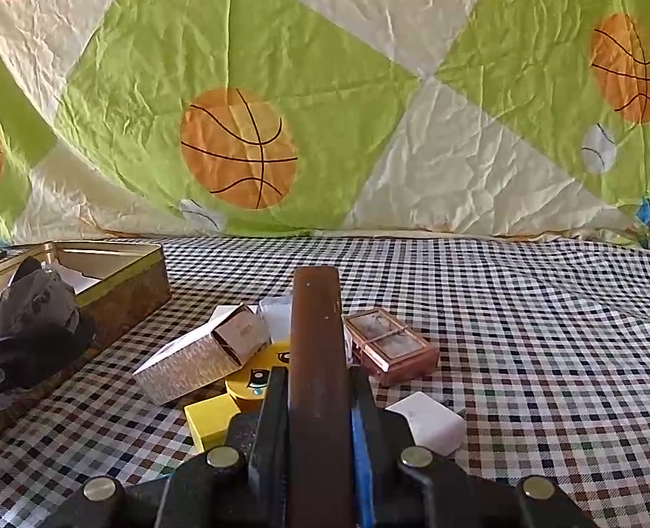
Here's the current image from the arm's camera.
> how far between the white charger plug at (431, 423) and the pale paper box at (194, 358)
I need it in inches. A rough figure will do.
roughly 5 inches
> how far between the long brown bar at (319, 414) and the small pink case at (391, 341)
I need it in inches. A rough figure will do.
roughly 7 inches
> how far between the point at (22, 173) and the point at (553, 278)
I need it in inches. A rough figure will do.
roughly 31 inches
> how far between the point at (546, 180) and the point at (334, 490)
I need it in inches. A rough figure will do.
roughly 20 inches
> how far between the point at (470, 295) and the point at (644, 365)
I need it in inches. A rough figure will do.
roughly 7 inches
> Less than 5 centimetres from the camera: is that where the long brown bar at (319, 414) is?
no
